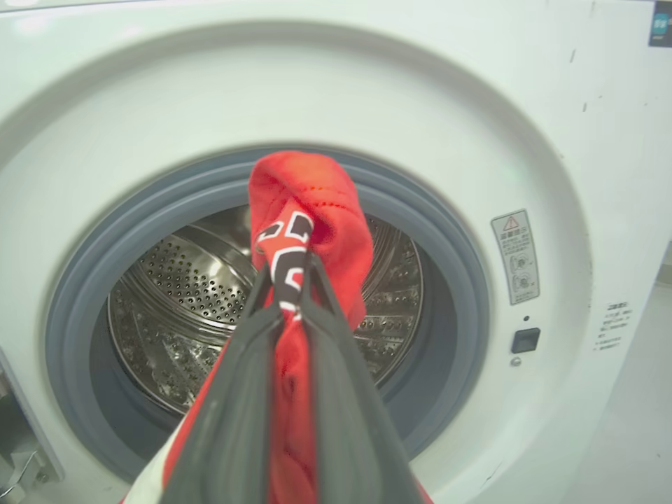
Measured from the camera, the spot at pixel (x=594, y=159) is 235 mm away.
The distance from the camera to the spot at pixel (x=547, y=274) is 291 mm.
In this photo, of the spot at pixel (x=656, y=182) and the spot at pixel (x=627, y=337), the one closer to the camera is the spot at pixel (x=656, y=182).
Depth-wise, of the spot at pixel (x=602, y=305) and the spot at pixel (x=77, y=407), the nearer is the spot at pixel (x=77, y=407).
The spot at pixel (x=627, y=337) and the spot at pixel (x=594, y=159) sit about 180 mm from each other.
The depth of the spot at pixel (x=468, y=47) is 189 mm.
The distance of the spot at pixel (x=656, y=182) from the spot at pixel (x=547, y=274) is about 94 mm.
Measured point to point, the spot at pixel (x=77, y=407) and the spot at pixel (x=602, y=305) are 416 mm apart.
